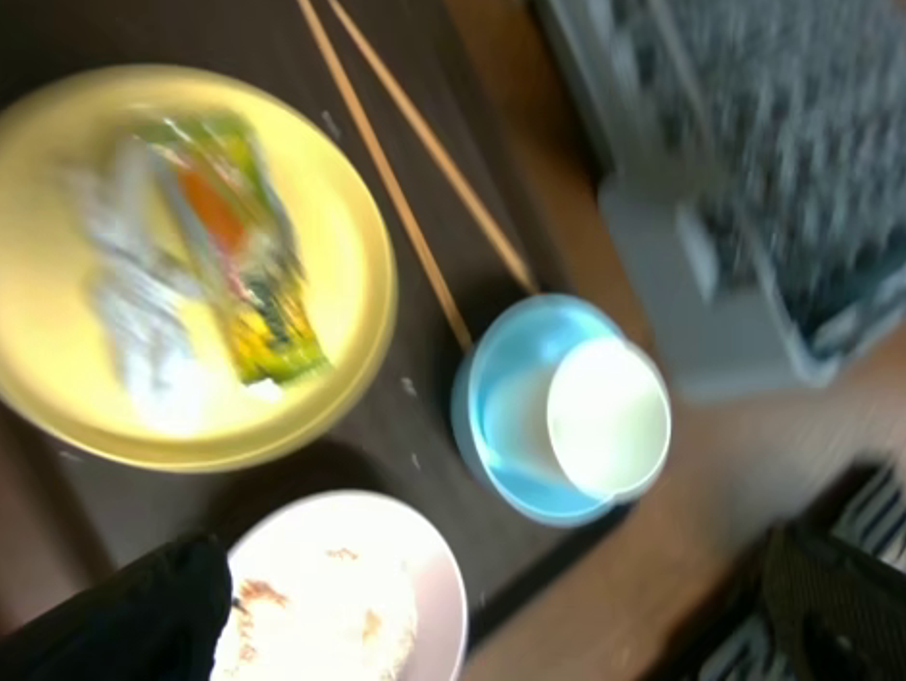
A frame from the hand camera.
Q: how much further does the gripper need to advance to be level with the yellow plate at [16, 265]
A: Approximately 7.0 inches.
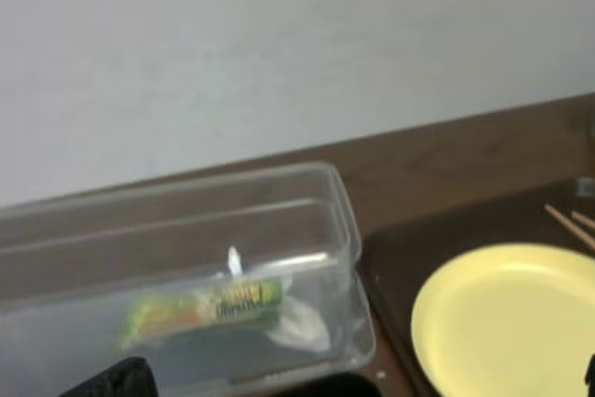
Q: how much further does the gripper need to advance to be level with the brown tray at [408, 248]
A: Approximately 12.4 inches.
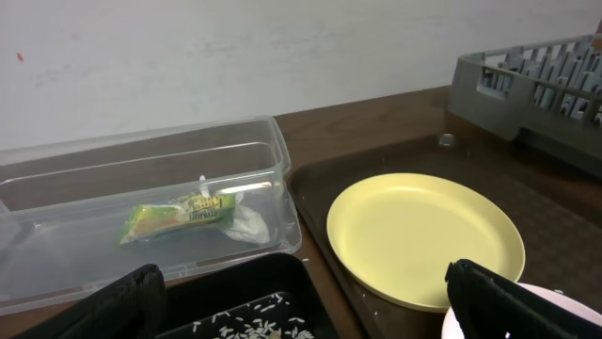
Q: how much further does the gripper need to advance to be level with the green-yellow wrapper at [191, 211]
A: Approximately 8.0 inches.
